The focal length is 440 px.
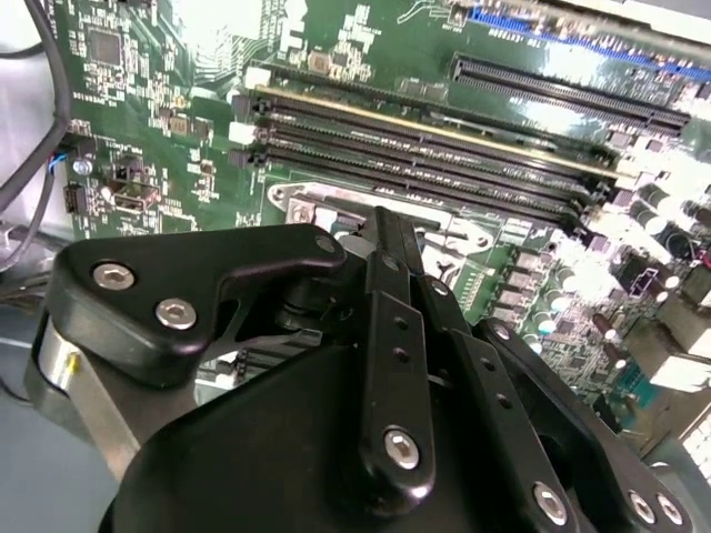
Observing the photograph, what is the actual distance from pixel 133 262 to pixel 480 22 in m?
0.14

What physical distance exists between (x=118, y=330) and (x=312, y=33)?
136mm

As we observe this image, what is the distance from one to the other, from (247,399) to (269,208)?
14.0 centimetres

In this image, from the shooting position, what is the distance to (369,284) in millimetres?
108

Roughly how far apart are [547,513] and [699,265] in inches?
7.41

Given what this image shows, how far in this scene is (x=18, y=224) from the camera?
23.1 cm

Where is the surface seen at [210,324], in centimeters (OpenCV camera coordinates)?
(-2.5, 1.1, 7.5)

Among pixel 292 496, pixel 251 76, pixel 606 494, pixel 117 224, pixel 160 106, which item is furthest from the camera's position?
pixel 117 224

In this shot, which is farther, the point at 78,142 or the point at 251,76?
the point at 78,142

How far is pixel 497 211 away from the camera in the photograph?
190 millimetres

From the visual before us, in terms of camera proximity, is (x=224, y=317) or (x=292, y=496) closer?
(x=292, y=496)

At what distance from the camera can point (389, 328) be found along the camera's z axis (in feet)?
0.30

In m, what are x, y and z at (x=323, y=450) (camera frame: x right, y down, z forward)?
(-0.005, 0.029, 0.068)

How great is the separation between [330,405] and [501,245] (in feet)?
0.49

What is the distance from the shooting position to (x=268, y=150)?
0.18 metres

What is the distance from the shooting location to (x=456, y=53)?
16.2 cm

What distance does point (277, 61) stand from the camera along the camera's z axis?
0.17 metres

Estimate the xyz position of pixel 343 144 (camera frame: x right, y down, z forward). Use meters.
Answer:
(-0.004, -0.048, 0.179)

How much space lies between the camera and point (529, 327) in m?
0.23

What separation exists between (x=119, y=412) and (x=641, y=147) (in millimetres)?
198

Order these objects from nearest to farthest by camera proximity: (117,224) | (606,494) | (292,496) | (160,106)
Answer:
1. (292,496)
2. (606,494)
3. (160,106)
4. (117,224)

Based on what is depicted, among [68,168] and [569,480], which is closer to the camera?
[569,480]

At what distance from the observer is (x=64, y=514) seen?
0.19m
